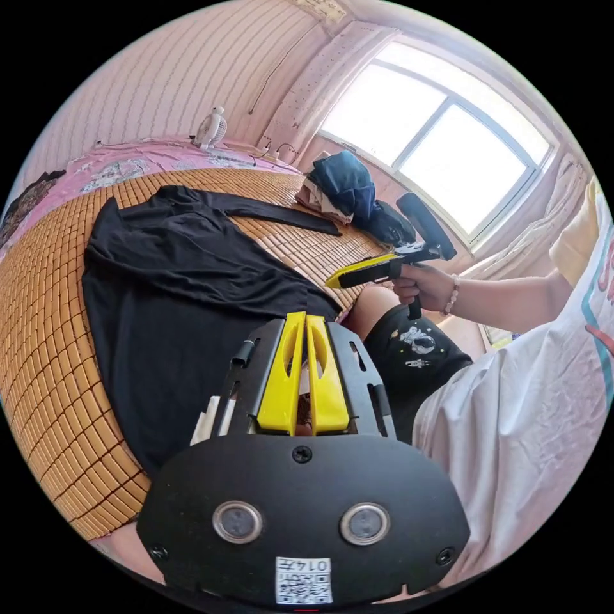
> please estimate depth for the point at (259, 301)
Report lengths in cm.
31.0
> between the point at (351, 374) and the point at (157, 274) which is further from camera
point at (157, 274)
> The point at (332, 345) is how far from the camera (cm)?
9.5
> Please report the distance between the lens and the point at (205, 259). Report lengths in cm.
30.5
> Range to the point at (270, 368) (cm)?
8.1
